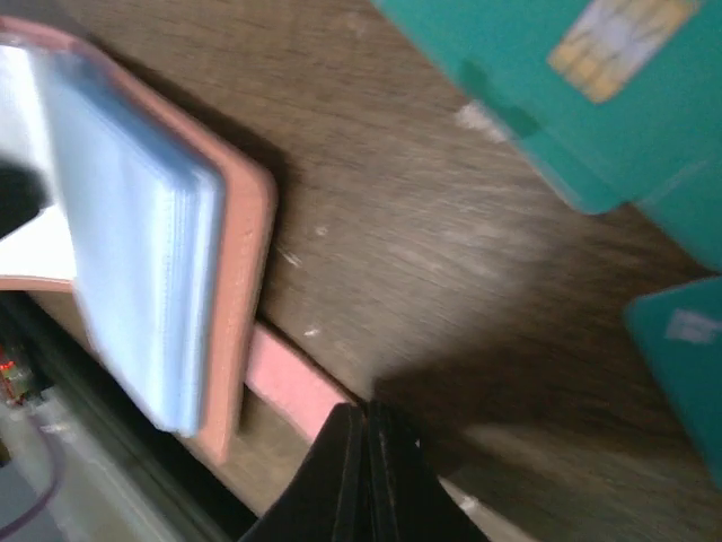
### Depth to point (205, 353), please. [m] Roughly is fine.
0.12m

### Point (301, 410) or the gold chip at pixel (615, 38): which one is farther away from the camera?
Point (301, 410)

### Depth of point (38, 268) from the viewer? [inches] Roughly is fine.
7in

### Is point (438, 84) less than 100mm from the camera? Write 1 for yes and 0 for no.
1

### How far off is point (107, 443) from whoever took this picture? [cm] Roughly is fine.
28cm

